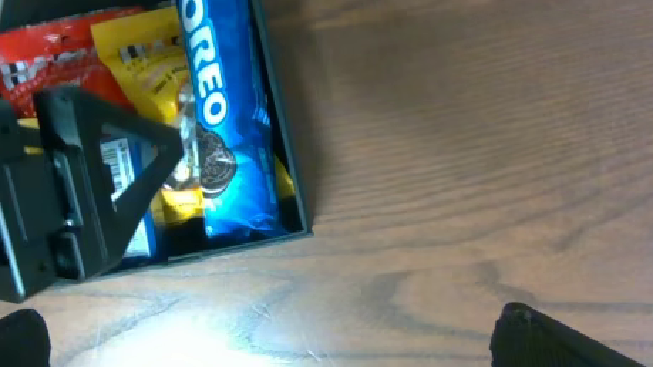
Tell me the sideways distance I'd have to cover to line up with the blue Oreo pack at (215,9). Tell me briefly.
I'd say 2.9 centimeters to the left.

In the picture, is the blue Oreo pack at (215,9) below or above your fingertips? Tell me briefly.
The blue Oreo pack at (215,9) appears above the fingertips in the picture.

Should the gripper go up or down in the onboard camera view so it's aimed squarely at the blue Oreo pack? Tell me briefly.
Should be up.

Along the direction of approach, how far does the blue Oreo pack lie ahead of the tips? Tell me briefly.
Around 19.7 centimeters forward.

